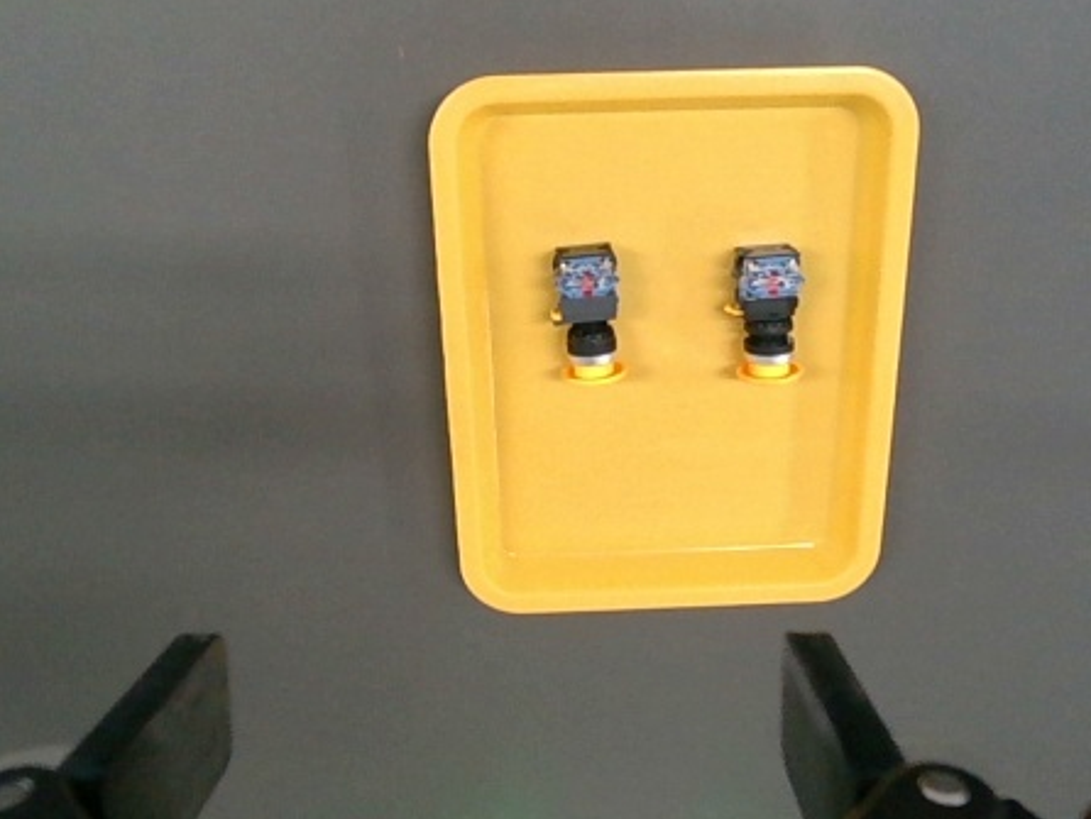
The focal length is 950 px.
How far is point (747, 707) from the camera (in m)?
0.67
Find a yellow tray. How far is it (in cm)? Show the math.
Location: (676, 487)
Edge pixels: (443, 345), (898, 333)
Size in the image = √((898 − 443)² + (345 − 333)²) = 455 px
Physical size ≈ 26.3 cm
Distance = focal length × physical size / size in the image = 950 × 26.3 / 455 = 54.9 cm
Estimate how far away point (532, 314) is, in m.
0.57
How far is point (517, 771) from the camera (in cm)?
68.3
